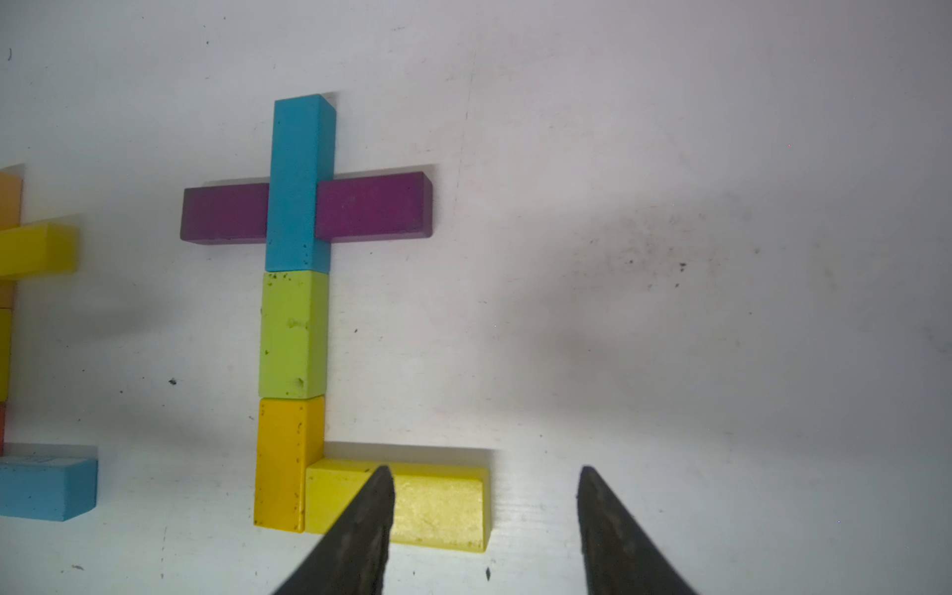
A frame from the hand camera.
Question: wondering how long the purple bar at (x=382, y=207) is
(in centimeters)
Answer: 6.2 cm

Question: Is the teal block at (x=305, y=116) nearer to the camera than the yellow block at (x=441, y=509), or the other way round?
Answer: The yellow block

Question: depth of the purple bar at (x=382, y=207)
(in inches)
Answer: 6.6 in

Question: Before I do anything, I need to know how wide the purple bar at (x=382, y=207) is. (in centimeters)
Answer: 3.0 cm

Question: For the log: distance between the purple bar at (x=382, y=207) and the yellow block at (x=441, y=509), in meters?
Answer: 0.135 m

